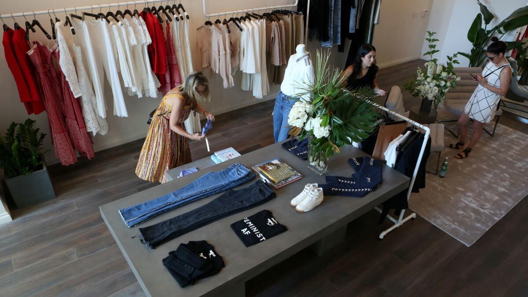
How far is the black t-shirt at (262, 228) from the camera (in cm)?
189.8
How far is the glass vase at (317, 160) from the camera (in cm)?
237.9
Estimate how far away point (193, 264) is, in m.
1.656
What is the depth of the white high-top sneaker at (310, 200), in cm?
203.5
